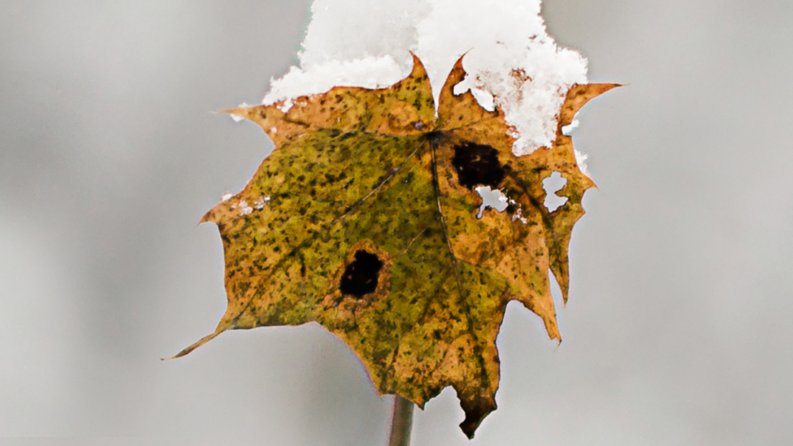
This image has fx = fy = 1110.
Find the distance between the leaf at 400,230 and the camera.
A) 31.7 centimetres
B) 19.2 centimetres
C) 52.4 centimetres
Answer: B
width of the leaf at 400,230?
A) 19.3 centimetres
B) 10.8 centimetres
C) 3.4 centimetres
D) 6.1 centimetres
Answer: D
